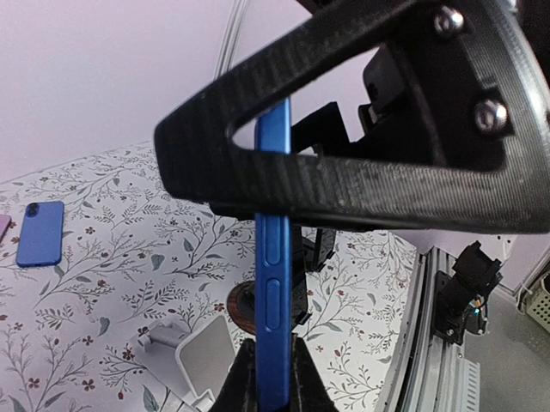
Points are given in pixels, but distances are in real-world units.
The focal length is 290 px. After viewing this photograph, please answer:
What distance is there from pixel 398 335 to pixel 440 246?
0.374m

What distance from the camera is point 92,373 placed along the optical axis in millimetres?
229

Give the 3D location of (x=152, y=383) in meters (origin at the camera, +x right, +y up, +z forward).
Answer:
(-0.124, -0.188, 0.247)

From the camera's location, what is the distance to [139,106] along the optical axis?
0.635 m

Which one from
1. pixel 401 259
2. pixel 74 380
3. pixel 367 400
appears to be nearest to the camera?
pixel 74 380

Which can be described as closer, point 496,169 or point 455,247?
point 496,169

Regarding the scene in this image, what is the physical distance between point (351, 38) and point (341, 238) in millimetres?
563

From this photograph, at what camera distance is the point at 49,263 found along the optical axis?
31.4 centimetres

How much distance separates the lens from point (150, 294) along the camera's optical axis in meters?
0.343

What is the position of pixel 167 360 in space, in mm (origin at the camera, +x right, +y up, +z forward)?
(-115, -174, 274)

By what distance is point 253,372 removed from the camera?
0.071 metres

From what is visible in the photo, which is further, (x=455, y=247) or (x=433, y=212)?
(x=455, y=247)

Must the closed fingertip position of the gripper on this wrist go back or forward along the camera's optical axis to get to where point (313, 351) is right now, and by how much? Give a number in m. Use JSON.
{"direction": "forward", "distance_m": 0.246}

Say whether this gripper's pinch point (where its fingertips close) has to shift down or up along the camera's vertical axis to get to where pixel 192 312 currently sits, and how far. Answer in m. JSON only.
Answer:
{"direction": "down", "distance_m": 0.087}

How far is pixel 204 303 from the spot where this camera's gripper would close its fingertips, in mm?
292

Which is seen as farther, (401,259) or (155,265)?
(401,259)

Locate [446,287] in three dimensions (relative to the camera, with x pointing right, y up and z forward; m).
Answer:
(0.330, -0.164, 0.473)

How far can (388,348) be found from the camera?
367 millimetres

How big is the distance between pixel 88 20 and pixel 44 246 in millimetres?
420

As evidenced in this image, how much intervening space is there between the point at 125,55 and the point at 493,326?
0.968 meters

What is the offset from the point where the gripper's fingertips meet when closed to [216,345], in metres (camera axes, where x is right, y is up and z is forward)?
(-0.051, -0.077, 0.145)

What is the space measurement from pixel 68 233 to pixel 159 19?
0.497 m

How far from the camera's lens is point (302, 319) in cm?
37.3

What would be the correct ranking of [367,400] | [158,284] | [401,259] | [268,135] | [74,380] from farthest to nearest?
[401,259]
[158,284]
[367,400]
[74,380]
[268,135]

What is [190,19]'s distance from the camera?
0.618 metres

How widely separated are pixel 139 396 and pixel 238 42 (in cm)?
85.0

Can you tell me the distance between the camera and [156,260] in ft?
1.300
